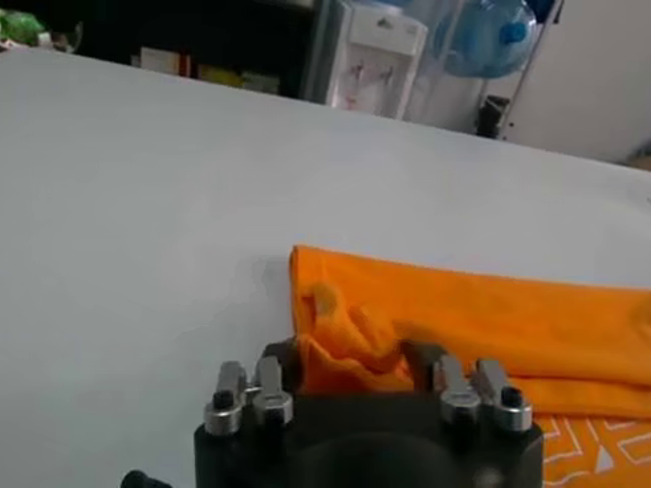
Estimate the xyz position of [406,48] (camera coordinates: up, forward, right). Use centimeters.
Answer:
(67.0, 149.0, 27.8)

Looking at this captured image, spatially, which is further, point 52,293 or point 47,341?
point 52,293

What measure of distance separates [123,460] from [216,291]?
0.101 metres

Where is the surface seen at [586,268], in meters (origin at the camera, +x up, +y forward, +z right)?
(-0.020, 0.358, 0.218)

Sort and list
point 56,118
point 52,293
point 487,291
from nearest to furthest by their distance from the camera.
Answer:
point 52,293, point 487,291, point 56,118

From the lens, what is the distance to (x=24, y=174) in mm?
299

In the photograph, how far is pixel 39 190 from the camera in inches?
11.30

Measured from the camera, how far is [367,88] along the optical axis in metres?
1.578

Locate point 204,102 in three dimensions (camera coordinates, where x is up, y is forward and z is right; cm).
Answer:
(15.8, 49.1, -13.5)

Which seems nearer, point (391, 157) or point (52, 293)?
point (52, 293)

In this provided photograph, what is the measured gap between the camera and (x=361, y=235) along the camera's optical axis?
32.7 cm

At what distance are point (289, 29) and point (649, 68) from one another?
1695 millimetres

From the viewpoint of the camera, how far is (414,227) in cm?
35.4

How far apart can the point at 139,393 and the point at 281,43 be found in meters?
1.786

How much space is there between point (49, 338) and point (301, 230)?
168mm

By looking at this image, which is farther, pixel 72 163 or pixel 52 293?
pixel 72 163

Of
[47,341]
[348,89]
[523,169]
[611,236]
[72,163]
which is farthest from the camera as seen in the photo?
[348,89]

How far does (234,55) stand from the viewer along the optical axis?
1754 millimetres

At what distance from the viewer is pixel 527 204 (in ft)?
1.462

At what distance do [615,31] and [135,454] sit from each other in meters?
2.430

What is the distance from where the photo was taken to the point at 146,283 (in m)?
0.238

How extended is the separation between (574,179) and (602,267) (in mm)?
222

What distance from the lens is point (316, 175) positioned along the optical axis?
39.4cm
